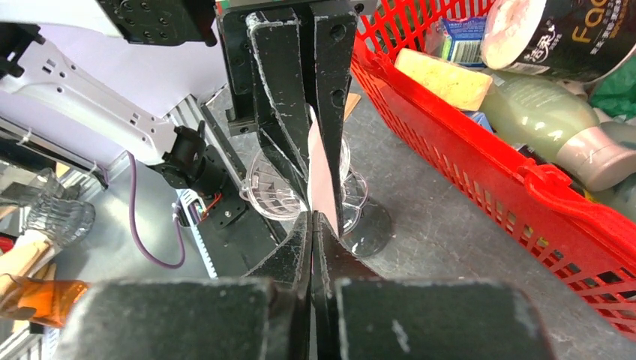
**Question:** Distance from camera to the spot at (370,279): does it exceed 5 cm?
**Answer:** No.

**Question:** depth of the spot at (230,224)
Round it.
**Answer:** About 57 cm from the camera.

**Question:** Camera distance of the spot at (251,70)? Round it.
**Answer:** I'd say 17 cm.

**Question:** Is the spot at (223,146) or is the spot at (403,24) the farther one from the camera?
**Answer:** The more distant is the spot at (223,146).

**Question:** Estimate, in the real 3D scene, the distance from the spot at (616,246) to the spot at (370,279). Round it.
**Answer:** Roughly 19 cm in a straight line.

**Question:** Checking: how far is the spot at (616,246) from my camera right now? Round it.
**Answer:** The camera is 16 cm from the spot at (616,246).

